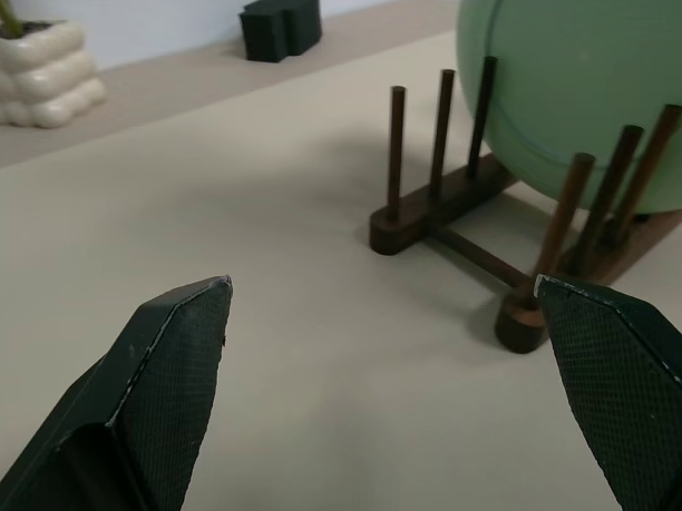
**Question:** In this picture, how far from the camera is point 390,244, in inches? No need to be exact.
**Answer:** The depth is 10 in.

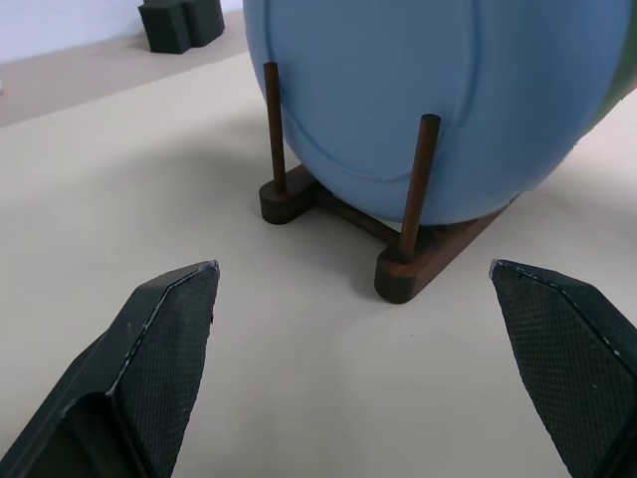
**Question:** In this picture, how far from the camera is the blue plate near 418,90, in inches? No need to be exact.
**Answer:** The depth is 6 in.

